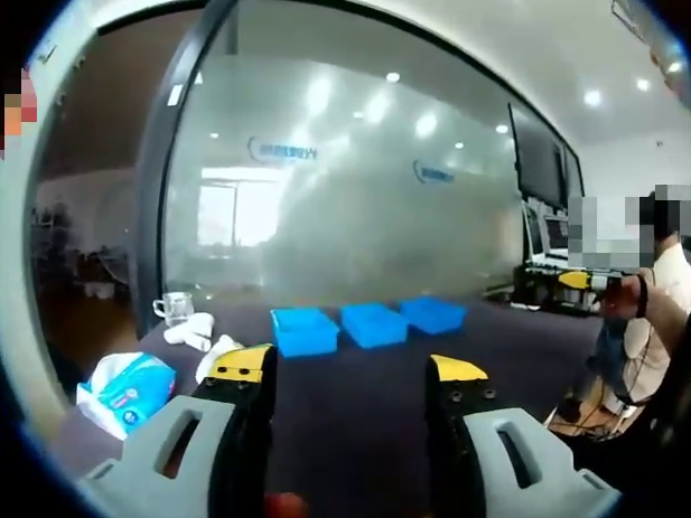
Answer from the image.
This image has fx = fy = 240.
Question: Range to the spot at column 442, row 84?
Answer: 94cm

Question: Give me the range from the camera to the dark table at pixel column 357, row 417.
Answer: 25cm

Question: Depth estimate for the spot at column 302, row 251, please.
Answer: 77cm

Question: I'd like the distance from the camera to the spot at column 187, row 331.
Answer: 41cm

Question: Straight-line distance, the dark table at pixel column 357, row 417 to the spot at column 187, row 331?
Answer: 39cm

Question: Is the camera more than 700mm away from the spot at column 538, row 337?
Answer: nope

